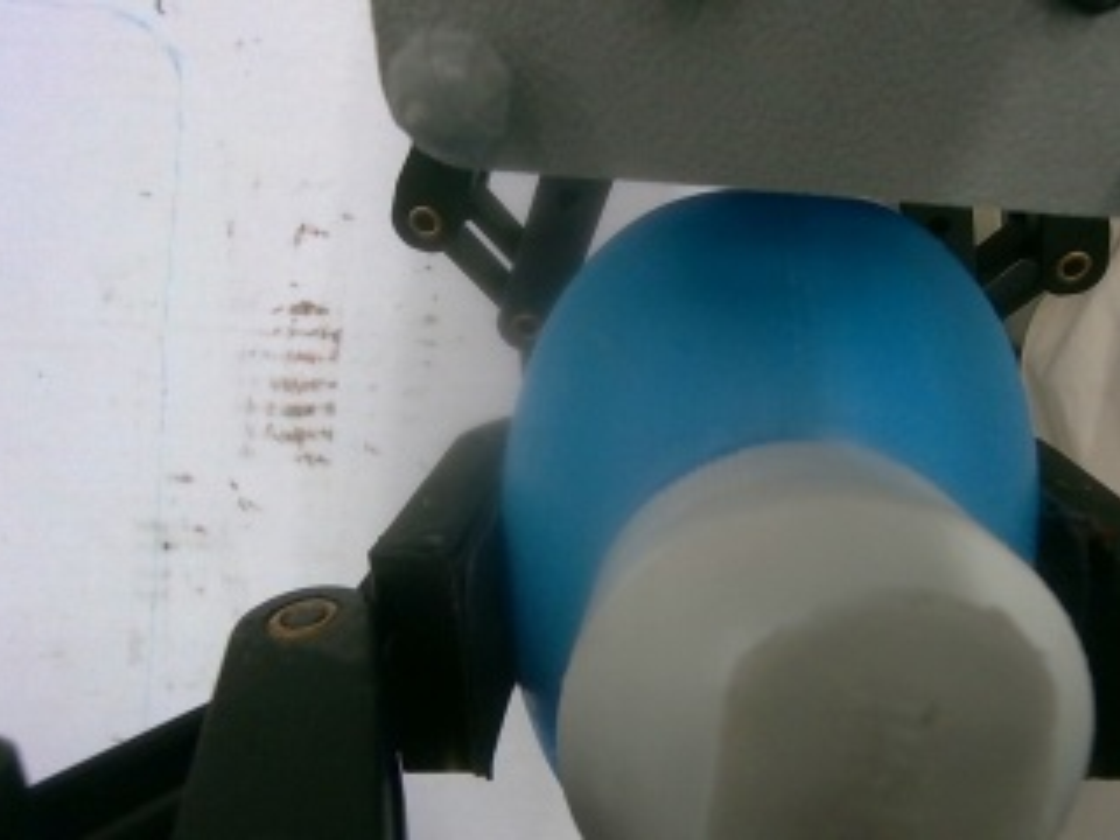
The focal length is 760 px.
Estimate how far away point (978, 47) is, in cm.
7.1
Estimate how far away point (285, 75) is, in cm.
32.4
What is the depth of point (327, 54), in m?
0.32
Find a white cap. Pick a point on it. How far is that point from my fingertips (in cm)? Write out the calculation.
Where the fingertips would meet: pixel (737, 464), depth ≈ 11.2 cm
White cap: pixel (831, 684), depth ≈ 5.2 cm
Forward = object depth − fingertip depth = 5.2 − 11.2 = -6.0 cm
Right of the fingertips ≈ 0.1 cm
Down from the fingertips ≈ 1.1 cm
Total distance = √(forward² + right² + down²) = √((-6.0)² + 0.1² + 1.1²) = 6.1 cm
